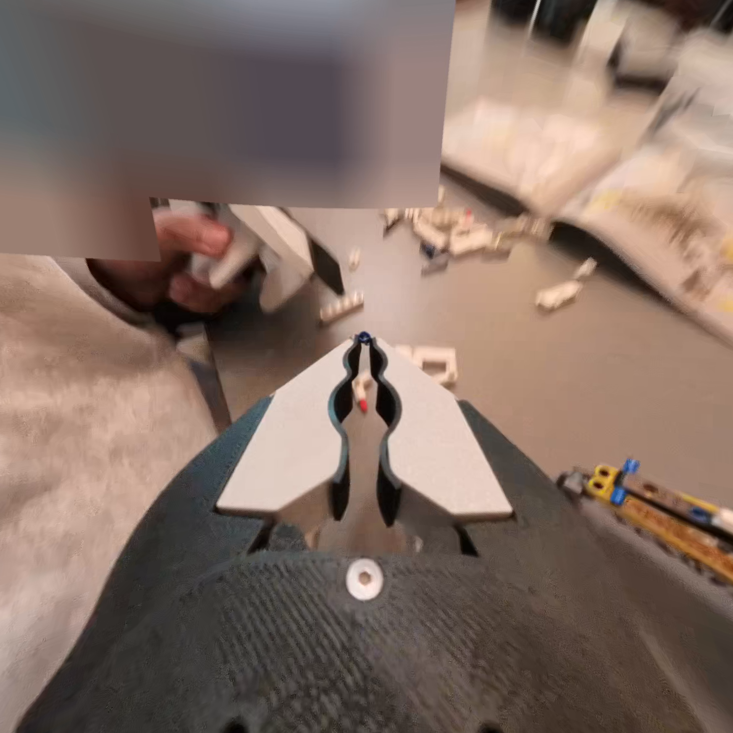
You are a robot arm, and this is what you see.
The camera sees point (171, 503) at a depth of 6.5 cm.
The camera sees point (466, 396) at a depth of 21.9 cm.
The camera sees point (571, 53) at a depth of 44.6 cm.
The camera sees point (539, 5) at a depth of 46.6 cm.
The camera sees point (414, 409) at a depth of 9.1 cm.
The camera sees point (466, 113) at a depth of 37.3 cm.
